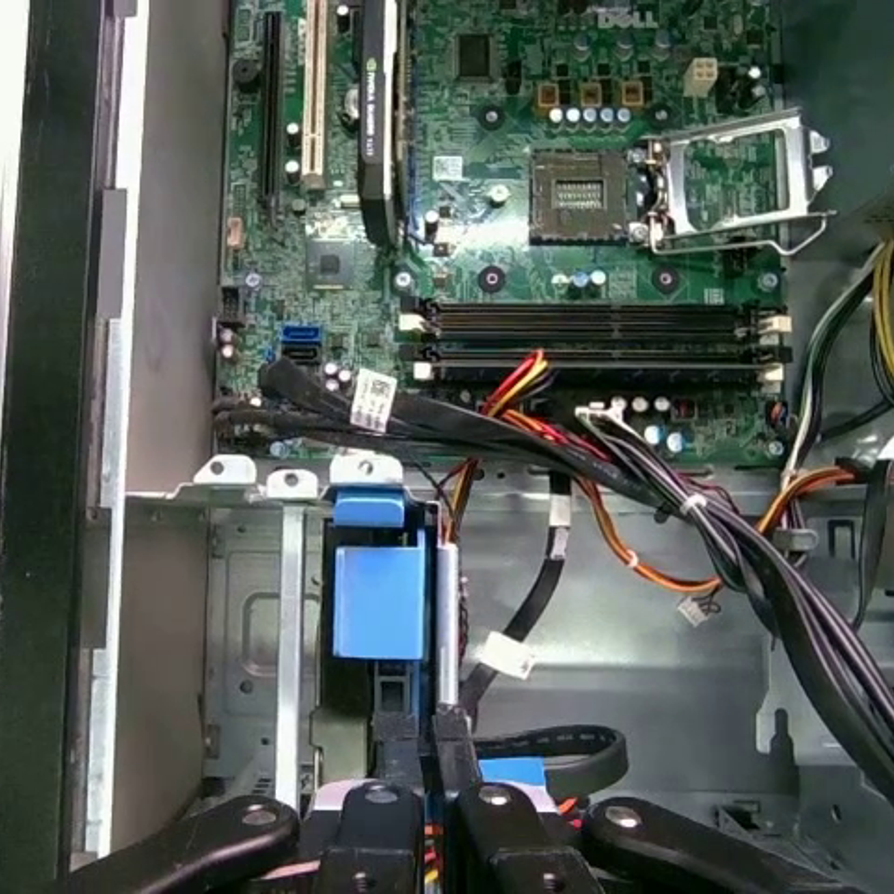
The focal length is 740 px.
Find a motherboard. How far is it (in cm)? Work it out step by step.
Location: (447, 185)
Edge pixels: (223, 216), (756, 233)
Size in the image = sqrt((756 - 223)**2 + (233 - 216)**2) = 533 px
Actual size ~ 23.0 cm
Depth = focal length * actual size / size in the image = 740 * 23.0 / 533 = 31.9 cm
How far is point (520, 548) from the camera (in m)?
0.328
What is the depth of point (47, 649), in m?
0.161
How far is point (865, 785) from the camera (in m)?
0.257
